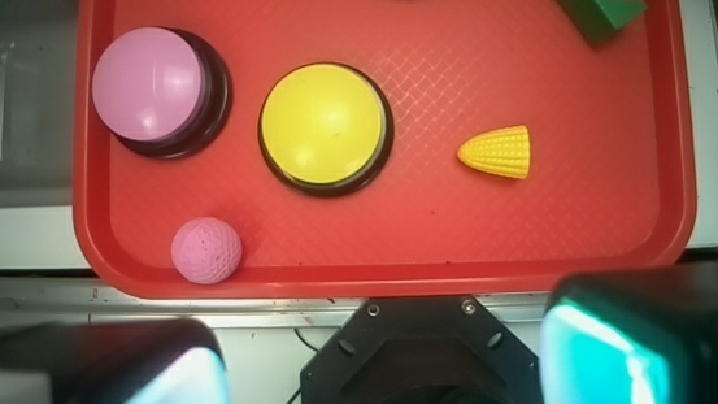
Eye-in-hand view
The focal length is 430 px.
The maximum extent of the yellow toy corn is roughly 4.6 cm.
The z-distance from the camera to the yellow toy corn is 26.6 cm.
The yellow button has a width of 8.0 cm.
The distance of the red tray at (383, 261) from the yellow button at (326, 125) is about 9.8 cm.
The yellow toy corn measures 2.9 cm across.
